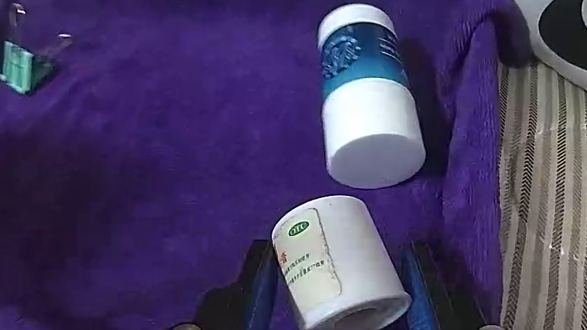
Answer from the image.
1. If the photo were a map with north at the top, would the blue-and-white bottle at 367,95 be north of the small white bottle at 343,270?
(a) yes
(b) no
(a)
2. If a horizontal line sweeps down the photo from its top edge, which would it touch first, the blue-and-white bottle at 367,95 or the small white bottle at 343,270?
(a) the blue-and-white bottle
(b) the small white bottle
(a)
